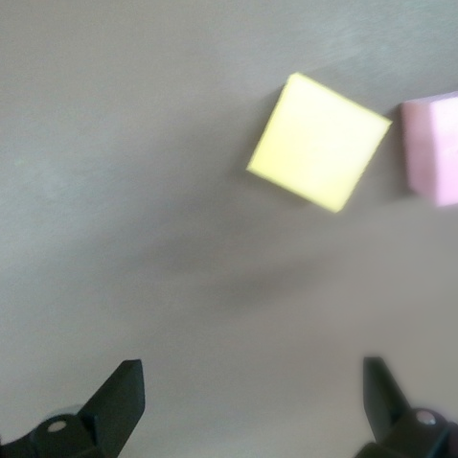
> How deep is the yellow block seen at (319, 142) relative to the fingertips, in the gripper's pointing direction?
6.1 cm
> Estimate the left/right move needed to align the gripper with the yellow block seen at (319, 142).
Right: 3.5 cm
